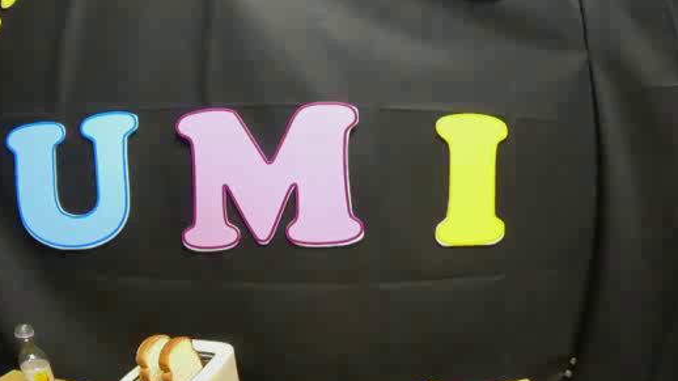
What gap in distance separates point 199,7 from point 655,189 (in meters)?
1.106

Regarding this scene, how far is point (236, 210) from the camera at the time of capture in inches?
31.05

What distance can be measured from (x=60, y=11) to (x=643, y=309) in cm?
153.7

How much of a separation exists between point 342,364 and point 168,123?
658 mm

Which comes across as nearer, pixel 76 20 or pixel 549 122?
pixel 76 20

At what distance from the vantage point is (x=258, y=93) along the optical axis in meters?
0.804

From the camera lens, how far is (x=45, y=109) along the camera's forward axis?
2.400ft

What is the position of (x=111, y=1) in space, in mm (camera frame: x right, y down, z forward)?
(-506, -498, 767)

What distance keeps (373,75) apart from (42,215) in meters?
0.780

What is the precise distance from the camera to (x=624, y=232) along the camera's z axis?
0.822 metres

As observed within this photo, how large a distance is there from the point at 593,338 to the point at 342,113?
852mm

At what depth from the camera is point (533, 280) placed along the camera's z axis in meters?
0.867

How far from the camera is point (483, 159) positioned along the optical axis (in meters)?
0.868

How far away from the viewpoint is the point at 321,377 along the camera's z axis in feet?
2.578

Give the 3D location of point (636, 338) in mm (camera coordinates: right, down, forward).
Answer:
(686, 366, 720)

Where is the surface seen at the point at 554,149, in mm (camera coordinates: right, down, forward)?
(512, -112, 902)

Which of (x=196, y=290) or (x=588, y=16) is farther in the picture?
(x=588, y=16)

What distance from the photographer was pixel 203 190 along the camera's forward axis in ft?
2.543

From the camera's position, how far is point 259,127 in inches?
31.50

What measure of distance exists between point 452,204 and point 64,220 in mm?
811
